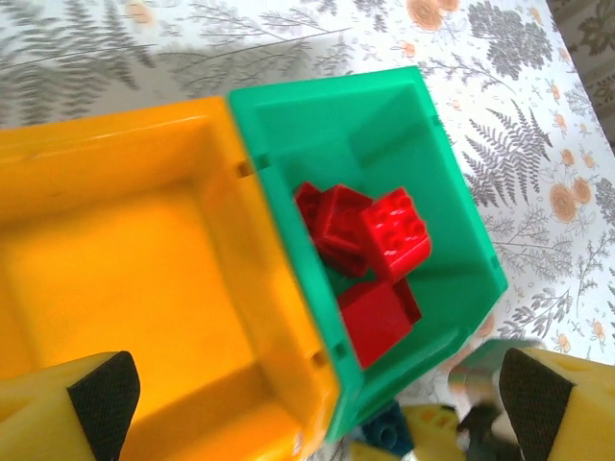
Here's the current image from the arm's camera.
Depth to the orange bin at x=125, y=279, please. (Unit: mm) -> 201 mm
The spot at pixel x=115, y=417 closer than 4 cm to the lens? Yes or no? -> no
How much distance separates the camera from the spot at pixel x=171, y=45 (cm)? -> 23.9 cm
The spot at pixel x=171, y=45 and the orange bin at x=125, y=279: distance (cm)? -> 15.1 cm
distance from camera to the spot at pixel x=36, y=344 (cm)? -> 17.8 cm
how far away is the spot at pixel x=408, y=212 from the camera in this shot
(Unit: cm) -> 20.4 cm
